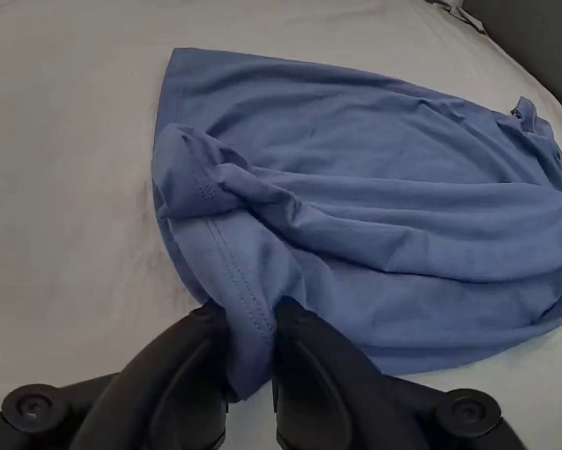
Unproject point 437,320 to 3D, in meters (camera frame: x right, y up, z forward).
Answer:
(0.102, -0.065, 0.161)

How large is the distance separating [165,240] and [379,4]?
2.467ft

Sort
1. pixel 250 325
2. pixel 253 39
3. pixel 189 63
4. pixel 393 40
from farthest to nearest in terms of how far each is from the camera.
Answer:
pixel 393 40, pixel 253 39, pixel 189 63, pixel 250 325

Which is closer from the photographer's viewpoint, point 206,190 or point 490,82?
point 206,190

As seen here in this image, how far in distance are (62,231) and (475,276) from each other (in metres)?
0.278

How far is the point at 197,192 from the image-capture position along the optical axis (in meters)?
0.143

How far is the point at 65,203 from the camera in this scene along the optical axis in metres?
0.142

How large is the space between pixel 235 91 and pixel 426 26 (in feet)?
2.086

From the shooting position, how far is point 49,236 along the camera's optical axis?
12.9cm

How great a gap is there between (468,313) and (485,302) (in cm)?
2.3

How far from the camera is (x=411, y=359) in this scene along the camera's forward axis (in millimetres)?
151

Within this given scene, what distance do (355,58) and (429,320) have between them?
31.6 cm

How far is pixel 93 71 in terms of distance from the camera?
20.8 cm

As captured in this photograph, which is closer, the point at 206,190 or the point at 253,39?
the point at 206,190

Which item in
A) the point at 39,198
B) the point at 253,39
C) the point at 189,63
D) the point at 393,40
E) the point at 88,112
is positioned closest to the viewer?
the point at 39,198

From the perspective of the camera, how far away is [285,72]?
244 mm

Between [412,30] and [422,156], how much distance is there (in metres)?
0.452

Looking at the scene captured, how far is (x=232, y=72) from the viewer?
0.228 m

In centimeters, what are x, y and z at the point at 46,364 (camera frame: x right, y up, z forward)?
(-11.4, -7.7, 9.8)

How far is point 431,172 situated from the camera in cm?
22.7

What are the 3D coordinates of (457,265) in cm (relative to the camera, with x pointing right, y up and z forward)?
(12.5, -3.3, 17.7)

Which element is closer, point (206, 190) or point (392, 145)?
point (206, 190)

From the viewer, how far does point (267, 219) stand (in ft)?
0.514
